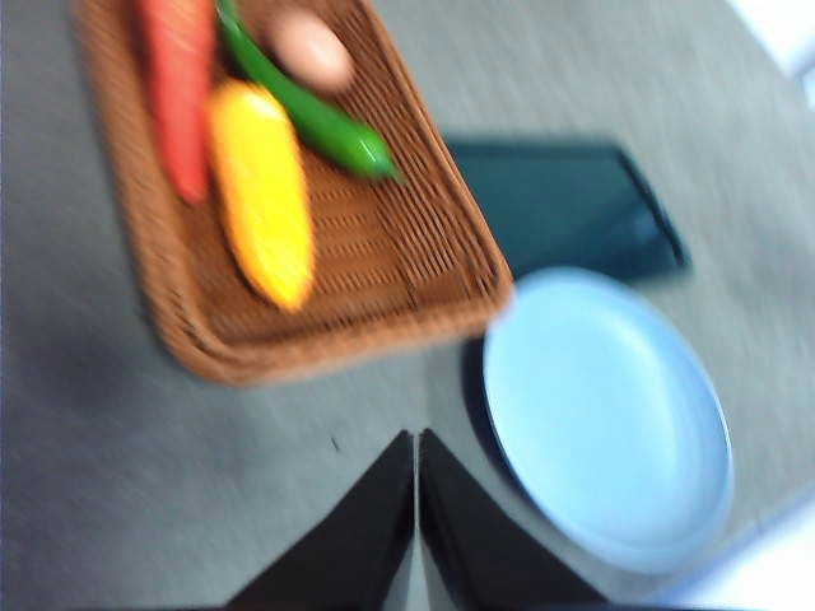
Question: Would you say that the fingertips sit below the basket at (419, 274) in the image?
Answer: Yes.

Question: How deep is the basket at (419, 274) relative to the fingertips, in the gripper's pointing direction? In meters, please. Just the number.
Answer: 0.254

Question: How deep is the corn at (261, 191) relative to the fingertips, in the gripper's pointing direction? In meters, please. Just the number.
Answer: 0.208

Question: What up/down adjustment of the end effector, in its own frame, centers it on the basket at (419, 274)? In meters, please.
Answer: down by 0.041

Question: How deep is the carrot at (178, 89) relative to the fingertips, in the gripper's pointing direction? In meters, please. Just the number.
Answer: 0.252

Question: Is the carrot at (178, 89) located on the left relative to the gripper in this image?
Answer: Yes.

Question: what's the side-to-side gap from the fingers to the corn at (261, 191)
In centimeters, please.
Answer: left by 8.4

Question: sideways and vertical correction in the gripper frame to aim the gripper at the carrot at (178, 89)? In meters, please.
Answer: left by 0.138 / up by 0.071

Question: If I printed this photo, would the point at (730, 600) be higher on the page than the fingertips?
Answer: No.

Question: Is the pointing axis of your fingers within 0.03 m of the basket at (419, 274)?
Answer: No.

